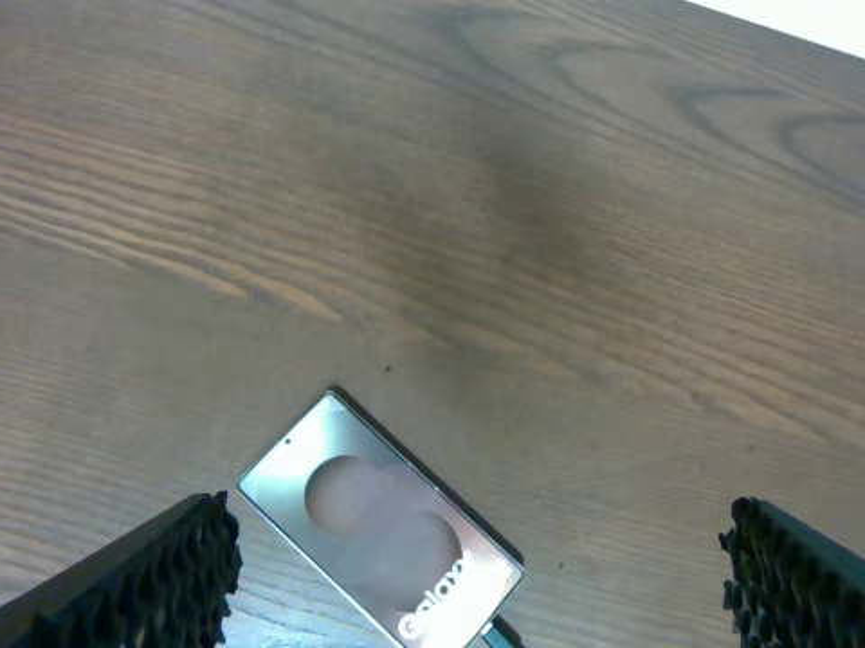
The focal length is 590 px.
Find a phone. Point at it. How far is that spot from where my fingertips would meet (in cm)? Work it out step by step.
Where the fingertips would meet: pixel (489, 531), depth ≈ 9.5 cm
Phone: pixel (339, 486), depth ≈ 34.8 cm
Forward = object depth − fingertip depth = 34.8 − 9.5 = 25.3 cm
Right of the fingertips ≈ -9.2 cm
Down from the fingertips ≈ 6.3 cm
Straight-line distance = √(forward² + right² + down²) = √(25.3² + (-9.2)² + 6.3²) = 27.6 cm
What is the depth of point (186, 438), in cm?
34.4
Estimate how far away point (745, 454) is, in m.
0.401
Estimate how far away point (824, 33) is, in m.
0.509
